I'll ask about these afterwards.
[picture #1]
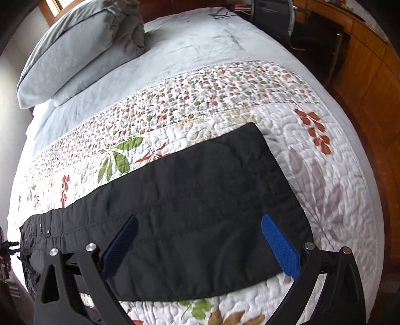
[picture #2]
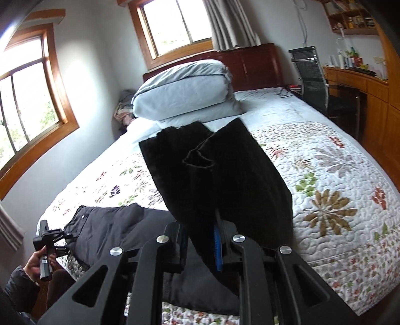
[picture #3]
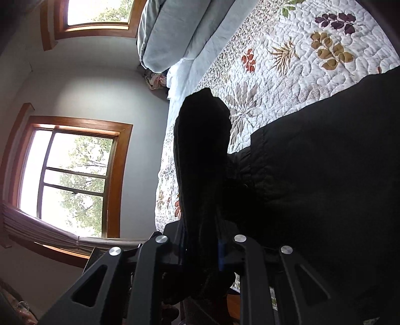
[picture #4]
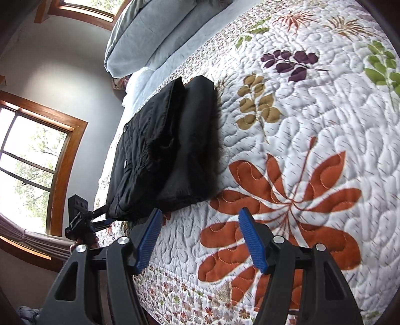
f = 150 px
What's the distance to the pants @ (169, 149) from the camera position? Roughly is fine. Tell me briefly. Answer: In this image, the depth of the pants @ (169, 149) is roughly 7 inches.
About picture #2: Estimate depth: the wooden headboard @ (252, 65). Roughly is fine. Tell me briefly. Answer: The wooden headboard @ (252, 65) appears at a camera distance of 57 inches.
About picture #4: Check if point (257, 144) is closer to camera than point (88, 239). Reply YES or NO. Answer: YES
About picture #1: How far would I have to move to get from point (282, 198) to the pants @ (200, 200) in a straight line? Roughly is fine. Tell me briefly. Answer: distance from point (282, 198) to the pants @ (200, 200) is roughly 4 inches
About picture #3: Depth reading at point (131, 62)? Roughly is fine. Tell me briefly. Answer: Looking through the camera, point (131, 62) is about 72 inches away.
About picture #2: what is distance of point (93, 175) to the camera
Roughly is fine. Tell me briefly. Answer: From the lens, point (93, 175) is about 34 inches away.
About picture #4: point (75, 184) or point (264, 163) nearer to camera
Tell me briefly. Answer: Comparing how far point (75, 184) and point (264, 163) are from the camera, the nearer is point (264, 163).
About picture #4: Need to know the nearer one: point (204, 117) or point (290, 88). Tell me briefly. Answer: In the comparison between point (204, 117) and point (290, 88), the closer to the camera is point (290, 88).
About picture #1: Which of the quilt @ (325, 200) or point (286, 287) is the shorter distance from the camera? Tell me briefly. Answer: The quilt @ (325, 200) and point (286, 287) differ in depth, and the closer of them is point (286, 287).
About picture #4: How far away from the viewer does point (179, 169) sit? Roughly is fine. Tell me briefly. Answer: The camera is separated from point (179, 169) by 7 inches.
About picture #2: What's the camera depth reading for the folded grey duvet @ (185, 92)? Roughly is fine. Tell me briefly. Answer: The folded grey duvet @ (185, 92) sits 36 inches from the camera.
